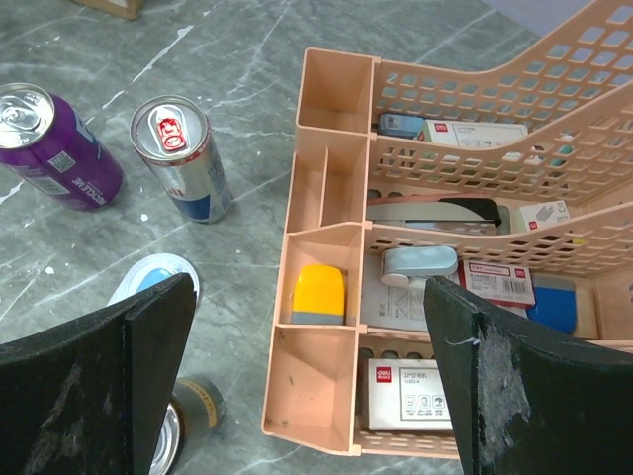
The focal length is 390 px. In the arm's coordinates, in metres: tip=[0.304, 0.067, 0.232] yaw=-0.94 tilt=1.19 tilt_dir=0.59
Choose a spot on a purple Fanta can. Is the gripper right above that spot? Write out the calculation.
Purple Fanta can: pixel (49, 147)
Spot straight below the gripper: (299, 319)
Gap right in the picture: about -0.186 m
Gap up in the picture: about 0.112 m
Picture right, in the arm's axes = (cos(yaw), sin(yaw)) = (cos(-0.94), sin(-0.94)) = (0.590, -0.808)
Picture up, in the arm's axes = (-sin(yaw), cos(yaw)) = (0.808, 0.590)
Move = gap right * picture right + gap up * picture up = -0.186 * (0.590, -0.808) + 0.112 * (0.808, 0.590) = (-0.019, 0.216) m
Goal = tip + move = (0.304, 0.067) + (-0.019, 0.216) = (0.285, 0.283) m
Length of the move = sqrt((-0.019)^2 + 0.216^2) = 0.217 m
Lined up (within 0.02 m)? 0.217 >= 0.02, so no
